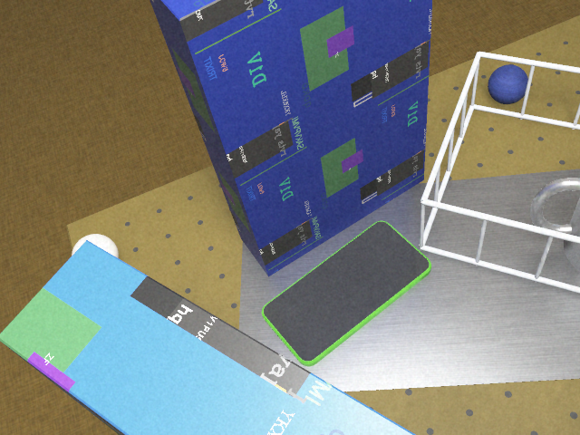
[request] Estimate how far from the lens the phone at pixel (345,292) is.
a) 10.5 inches b) 21.9 inches c) 45.9 inches d) 96.1 inches
[reply] b
[request] Calculate the distance from the spot at (246,61) to the ball at pixel (507,84).
a) 13.5 inches b) 7.1 inches c) 3.7 inches
[reply] a
[request] what is distance of the spot at (12,208) to the camera
a) 134.8 inches b) 66.2 inches
[reply] b
[request] What's the distance from my viewpoint to the ball at pixel (507,84)?
a) 37.6 inches b) 24.9 inches c) 16.5 inches
[reply] b
[request] If you stretched a string from the phone at pixel (345,292) straight to the spot at (265,208), how long would it be?
a) 4.3 inches b) 3.0 inches
[reply] a
[request] Can you tell how far the spot at (33,188) is from the camera?
a) 67.3 inches b) 114.0 inches c) 193.1 inches d) 327.1 inches
[reply] a
